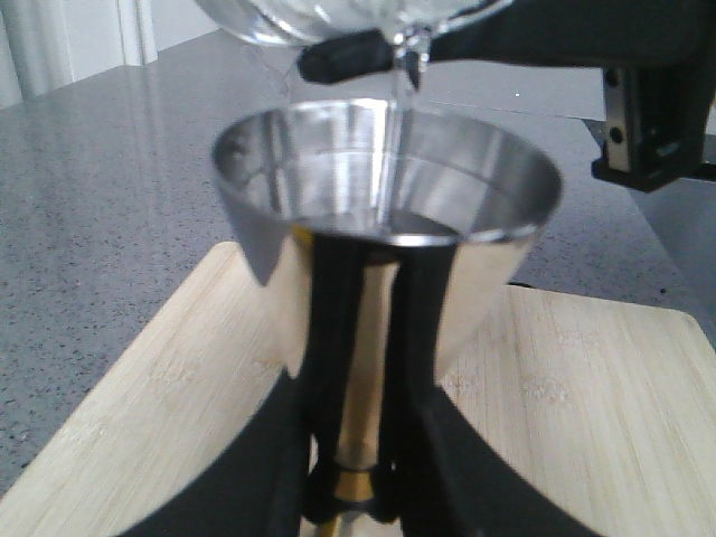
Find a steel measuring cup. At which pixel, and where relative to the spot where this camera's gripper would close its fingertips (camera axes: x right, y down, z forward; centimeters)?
(385,213), offset (0.5, -3.9, -2.3)

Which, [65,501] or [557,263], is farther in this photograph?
[557,263]

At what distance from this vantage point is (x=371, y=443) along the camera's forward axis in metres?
0.086

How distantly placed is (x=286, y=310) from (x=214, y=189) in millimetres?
394

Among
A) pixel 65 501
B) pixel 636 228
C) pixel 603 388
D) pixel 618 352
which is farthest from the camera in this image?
pixel 636 228

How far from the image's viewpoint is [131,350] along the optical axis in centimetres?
24.8

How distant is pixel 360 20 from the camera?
9.5 centimetres

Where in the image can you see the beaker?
(326, 17)

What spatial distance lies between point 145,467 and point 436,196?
16.4 centimetres

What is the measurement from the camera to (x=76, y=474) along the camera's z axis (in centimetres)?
19.2

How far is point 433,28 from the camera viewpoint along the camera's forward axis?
0.095 metres

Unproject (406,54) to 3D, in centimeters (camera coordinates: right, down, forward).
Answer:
(0.8, -3.3, 9.6)

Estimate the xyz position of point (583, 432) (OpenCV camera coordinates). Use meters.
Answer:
(0.092, 0.076, 0.227)

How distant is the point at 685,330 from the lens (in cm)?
29.5

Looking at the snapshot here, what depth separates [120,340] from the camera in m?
0.280

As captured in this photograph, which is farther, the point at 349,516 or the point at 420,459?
the point at 349,516

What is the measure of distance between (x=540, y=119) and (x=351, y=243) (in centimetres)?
70.1

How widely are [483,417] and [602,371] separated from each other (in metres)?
0.071

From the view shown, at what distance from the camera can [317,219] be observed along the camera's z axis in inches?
3.64
